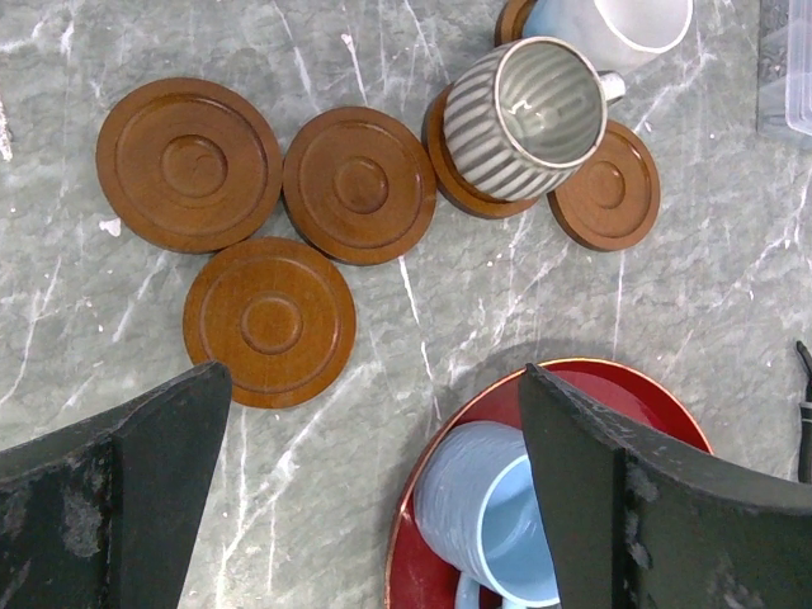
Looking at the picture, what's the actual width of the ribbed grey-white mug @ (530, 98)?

Close to 9.7 cm.

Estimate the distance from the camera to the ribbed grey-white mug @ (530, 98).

Depth: 38.5 cm.

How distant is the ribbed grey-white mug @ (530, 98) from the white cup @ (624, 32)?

About 7.7 cm, straight-line.

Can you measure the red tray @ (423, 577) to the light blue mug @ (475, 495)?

Close to 10.0 cm.

